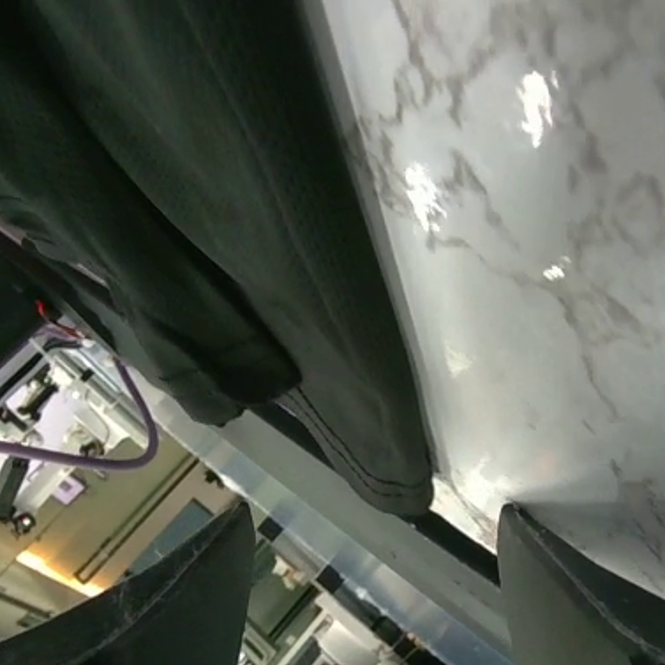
The forward distance from the fingertips along the gripper's axis to the black cloth at pixel 154,140 is 2.0cm.
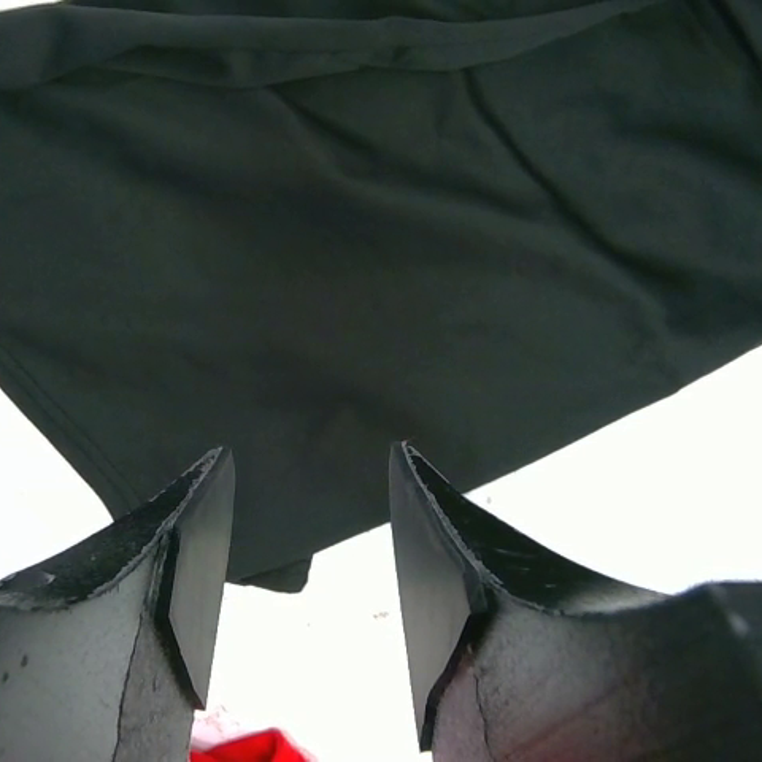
The forward distance from the fingertips along the gripper's axis to the black cloth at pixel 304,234 is 14.9cm.
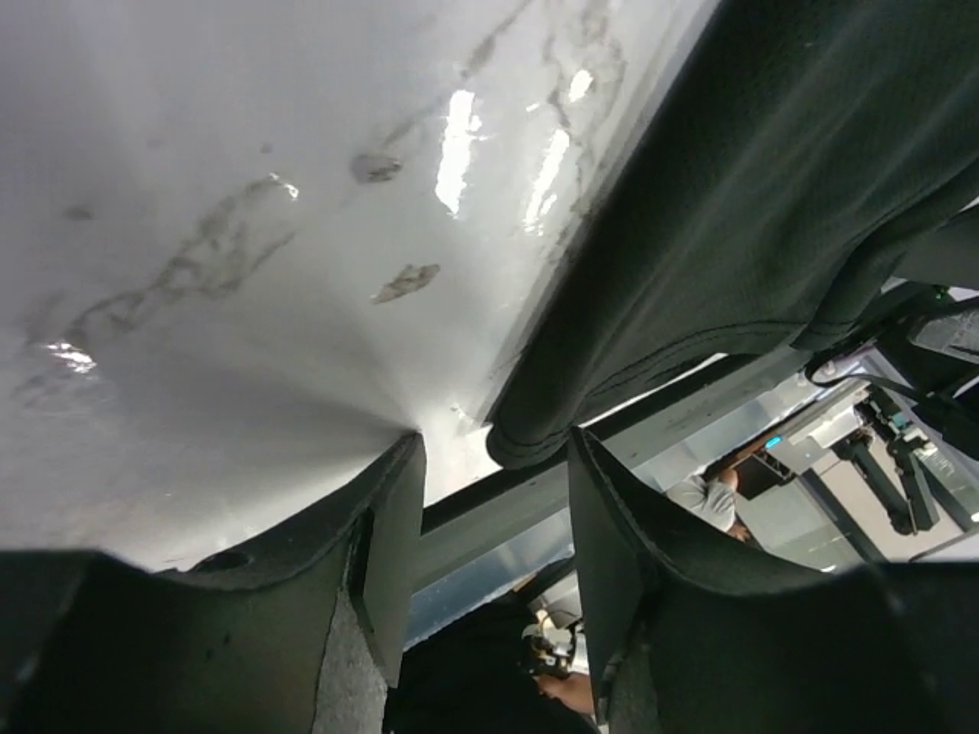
The forward distance from the fingertips along the gripper's axis to the black cloth at pixel 811,144 is 3.2cm.
